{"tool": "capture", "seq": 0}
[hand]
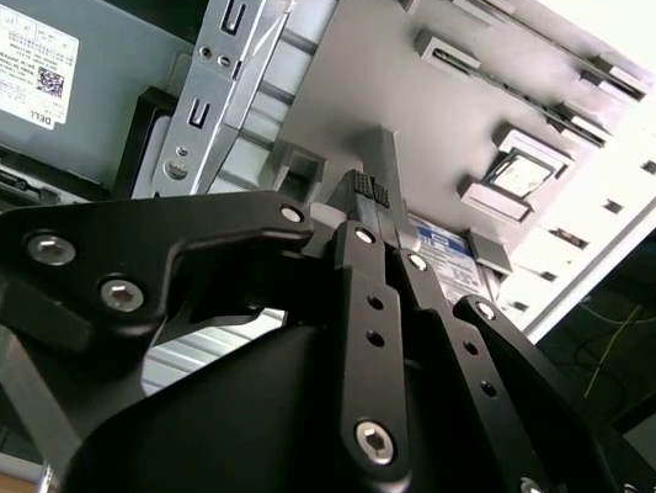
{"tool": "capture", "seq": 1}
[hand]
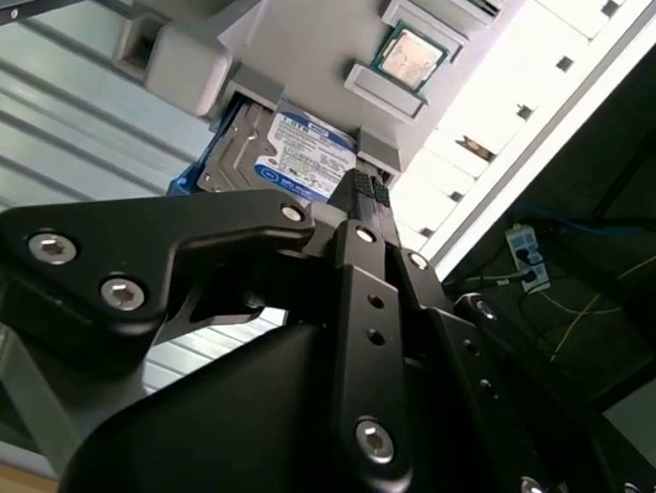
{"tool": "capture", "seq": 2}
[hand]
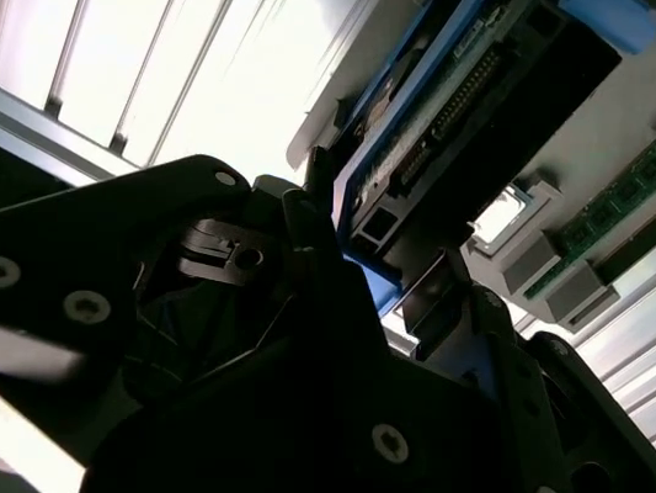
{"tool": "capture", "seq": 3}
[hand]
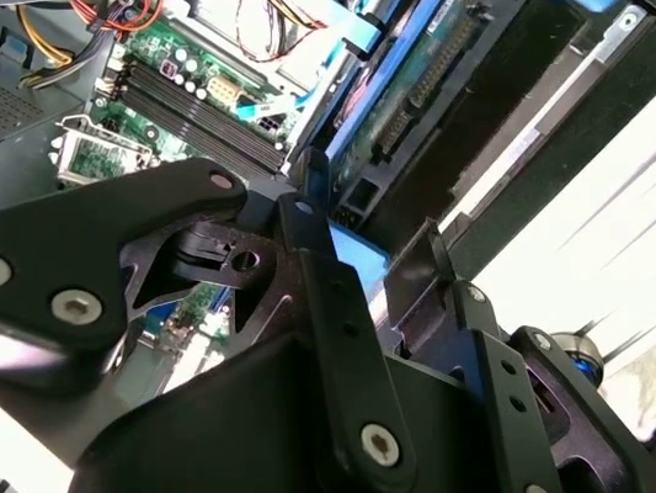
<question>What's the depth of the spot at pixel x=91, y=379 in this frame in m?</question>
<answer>about 0.067 m</answer>
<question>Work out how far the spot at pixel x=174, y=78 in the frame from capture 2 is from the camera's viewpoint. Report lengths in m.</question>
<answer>about 0.261 m</answer>
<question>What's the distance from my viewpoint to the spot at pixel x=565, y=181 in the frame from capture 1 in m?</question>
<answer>about 1.240 m</answer>
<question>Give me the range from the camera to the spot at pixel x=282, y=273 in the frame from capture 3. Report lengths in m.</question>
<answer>about 0.099 m</answer>
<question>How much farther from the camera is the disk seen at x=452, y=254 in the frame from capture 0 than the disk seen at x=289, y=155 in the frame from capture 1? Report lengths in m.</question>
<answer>0.087 m</answer>
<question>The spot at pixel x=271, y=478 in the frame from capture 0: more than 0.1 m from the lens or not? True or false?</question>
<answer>false</answer>
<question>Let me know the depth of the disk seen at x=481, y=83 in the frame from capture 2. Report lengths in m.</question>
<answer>about 0.101 m</answer>
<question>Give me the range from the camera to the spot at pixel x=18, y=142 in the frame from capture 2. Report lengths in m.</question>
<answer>about 0.284 m</answer>
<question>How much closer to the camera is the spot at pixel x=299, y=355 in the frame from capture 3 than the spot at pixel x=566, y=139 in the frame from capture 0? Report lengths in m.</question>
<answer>0.270 m</answer>
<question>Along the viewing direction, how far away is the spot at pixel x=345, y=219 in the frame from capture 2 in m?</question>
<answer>about 0.133 m</answer>
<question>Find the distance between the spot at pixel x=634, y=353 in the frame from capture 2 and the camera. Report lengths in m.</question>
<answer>about 0.334 m</answer>
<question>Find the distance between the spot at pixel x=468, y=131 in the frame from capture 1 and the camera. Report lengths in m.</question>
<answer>about 0.357 m</answer>
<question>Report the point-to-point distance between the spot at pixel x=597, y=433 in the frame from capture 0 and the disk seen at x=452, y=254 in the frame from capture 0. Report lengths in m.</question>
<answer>about 0.279 m</answer>
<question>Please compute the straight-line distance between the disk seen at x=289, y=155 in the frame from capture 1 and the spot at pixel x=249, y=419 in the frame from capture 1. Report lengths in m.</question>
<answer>about 0.225 m</answer>
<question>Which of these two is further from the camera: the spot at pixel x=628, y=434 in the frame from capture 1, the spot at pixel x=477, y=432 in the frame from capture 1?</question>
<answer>the spot at pixel x=628, y=434 in the frame from capture 1</answer>
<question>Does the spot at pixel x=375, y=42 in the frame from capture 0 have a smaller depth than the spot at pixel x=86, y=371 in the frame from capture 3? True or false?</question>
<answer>false</answer>
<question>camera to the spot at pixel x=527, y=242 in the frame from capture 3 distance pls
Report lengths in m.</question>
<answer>about 0.398 m</answer>
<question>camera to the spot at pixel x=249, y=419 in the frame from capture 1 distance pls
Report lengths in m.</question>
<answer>about 0.067 m</answer>
